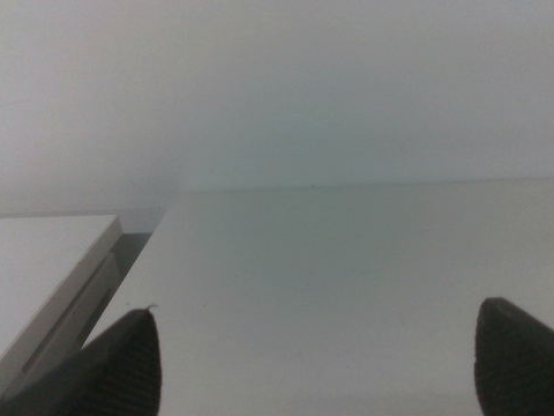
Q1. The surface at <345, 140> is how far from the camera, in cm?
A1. 61.6 centimeters.

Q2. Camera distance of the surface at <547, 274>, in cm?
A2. 44.6 centimeters.

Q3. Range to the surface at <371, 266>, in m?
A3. 0.479 meters.

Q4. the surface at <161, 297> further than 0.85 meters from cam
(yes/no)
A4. No.

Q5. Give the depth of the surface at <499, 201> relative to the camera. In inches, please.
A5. 22.7 inches.

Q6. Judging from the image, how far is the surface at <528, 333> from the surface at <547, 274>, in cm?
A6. 40.0 centimeters.

